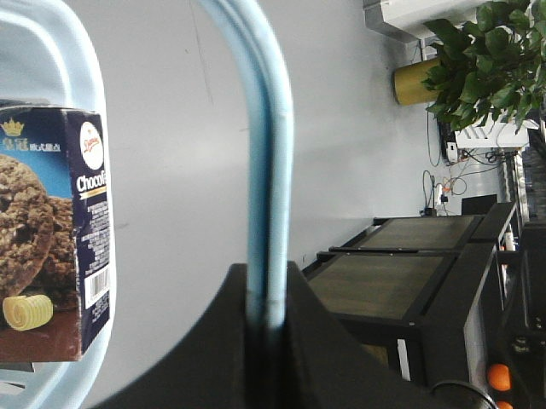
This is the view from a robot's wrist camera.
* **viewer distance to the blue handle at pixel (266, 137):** 9 cm
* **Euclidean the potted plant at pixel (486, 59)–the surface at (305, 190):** 156 cm
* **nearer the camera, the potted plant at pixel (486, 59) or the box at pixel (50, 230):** the box
